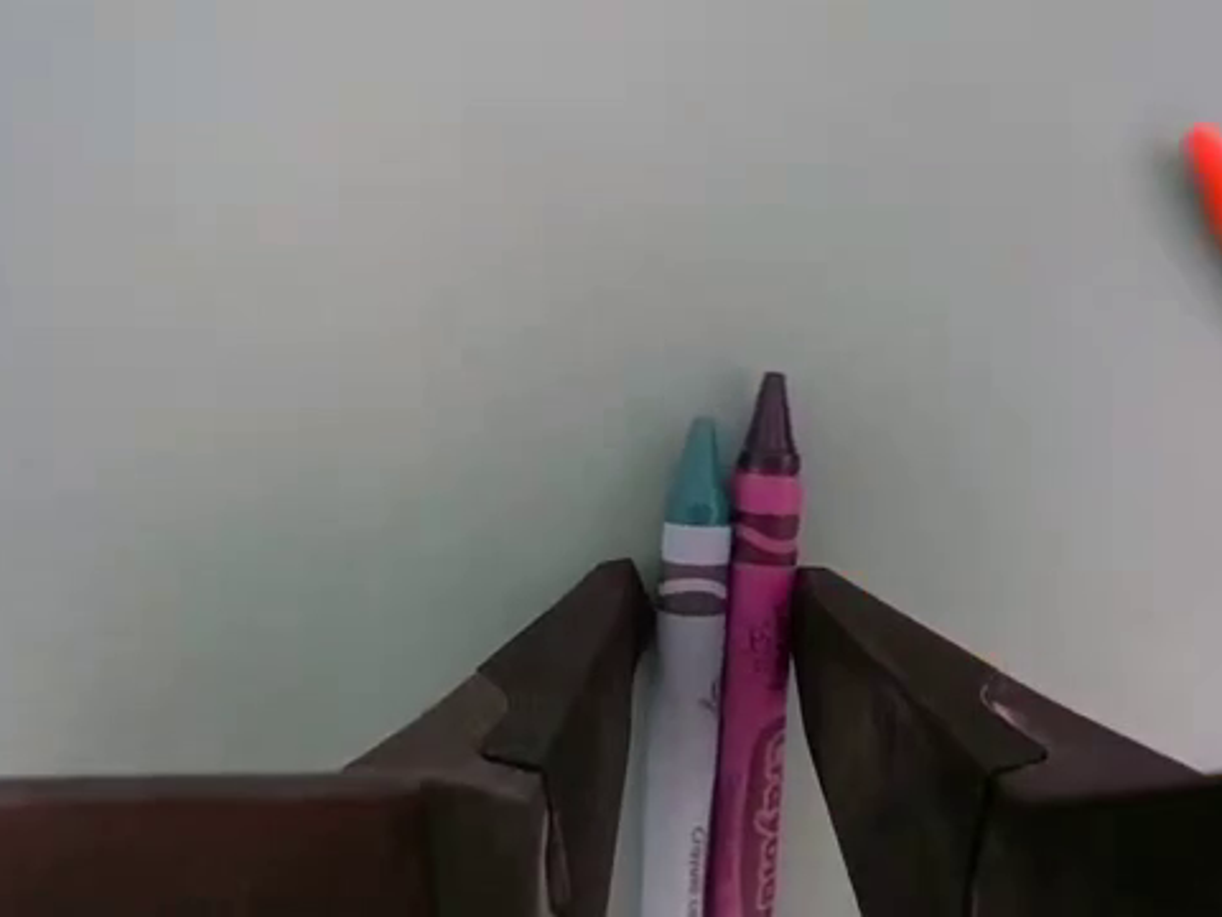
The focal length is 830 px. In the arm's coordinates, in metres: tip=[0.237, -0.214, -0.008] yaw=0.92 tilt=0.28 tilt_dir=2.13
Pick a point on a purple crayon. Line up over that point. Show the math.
Purple crayon: at (752, 666)
Spot straight below the gripper: (707, 609)
Error right in the image ≈ 0.004 m
Error up in the image ≈ -0.004 m
Image right, in the arm's axes = (cos(yaw), sin(yaw)) = (cos(0.92), sin(0.92)) = (0.606, 0.796)
Image up, in the arm's axes = (-sin(yaw), cos(yaw)) = (-0.796, 0.606)
Move = error right · image right + error up · image up = 0.004 · (0.606, 0.796) + (-0.004) · (-0.796, 0.606) = (0.006, 0.001) m
Goal = tip + move = (0.237, -0.214) + (0.006, 0.001) = (0.243, -0.213) m
Distance to move = √(0.006² + 0.001²) = 0.006 m
Lined up already (within 0.02 m)? 0.006 < 0.02, so yes
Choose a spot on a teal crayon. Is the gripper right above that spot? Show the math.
Teal crayon: at (693, 640)
Spot straight below the gripper: (707, 609)
Error right in the image ≈ -0.003 m
Error up in the image ≈ -0.001 m
Image right, in the arm's axes = (cos(yaw), sin(yaw)) = (cos(0.92), sin(0.92)) = (0.606, 0.796)
Image up, in the arm's axes = (-sin(yaw), cos(yaw)) = (-0.796, 0.606)
Move = error right · image right + error up · image up = -0.003 · (0.606, 0.796) + (-0.001) · (-0.796, 0.606) = (-0.001, -0.003) m
Goal = tip + move = (0.237, -0.214) + (-0.001, -0.003) = (0.236, -0.217) m
Distance to move = √((-0.001)² + (-0.003)²) = 0.003 m
Lined up (within 0.02 m)? 0.003 < 0.02, so yes
